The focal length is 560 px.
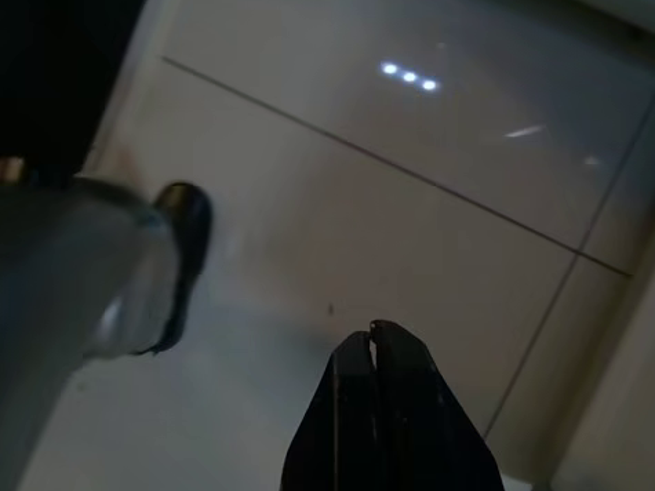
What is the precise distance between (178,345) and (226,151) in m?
0.243

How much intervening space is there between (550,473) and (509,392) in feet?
0.383

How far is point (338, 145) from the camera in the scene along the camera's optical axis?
2.202 feet

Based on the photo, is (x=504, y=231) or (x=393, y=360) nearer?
(x=393, y=360)

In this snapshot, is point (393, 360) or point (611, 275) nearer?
point (393, 360)

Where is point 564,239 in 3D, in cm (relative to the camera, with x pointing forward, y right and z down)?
(67.7, 28.8, -0.7)

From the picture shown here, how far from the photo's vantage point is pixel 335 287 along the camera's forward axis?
0.679 metres

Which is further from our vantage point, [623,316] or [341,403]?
[623,316]

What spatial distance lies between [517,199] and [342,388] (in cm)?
64.0

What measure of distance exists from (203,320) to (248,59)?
0.317 metres

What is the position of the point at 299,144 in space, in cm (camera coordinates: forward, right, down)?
(67.0, -3.3, -12.1)

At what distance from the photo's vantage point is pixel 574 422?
2.242 ft

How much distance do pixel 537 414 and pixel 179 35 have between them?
0.627 m

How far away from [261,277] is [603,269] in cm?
41.5

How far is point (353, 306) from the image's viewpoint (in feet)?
2.229

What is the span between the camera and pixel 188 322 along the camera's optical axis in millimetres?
680

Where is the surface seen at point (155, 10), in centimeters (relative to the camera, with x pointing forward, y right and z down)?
(64.9, -20.1, -27.4)

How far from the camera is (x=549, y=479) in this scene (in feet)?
2.274

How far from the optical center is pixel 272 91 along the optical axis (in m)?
0.664

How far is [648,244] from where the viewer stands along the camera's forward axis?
67.9 cm

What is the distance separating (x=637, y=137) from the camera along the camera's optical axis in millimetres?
668
